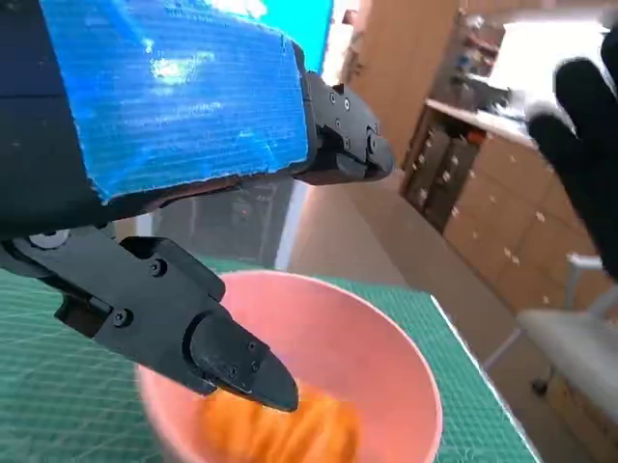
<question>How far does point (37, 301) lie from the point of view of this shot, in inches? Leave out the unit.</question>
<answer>14.0</answer>
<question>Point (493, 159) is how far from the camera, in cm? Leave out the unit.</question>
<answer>237.9</answer>
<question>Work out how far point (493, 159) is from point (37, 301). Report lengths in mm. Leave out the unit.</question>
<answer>2536</answer>
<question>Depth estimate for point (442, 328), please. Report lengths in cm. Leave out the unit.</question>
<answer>49.3</answer>
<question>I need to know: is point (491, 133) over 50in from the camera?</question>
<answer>yep</answer>
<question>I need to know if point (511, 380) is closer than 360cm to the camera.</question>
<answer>yep</answer>
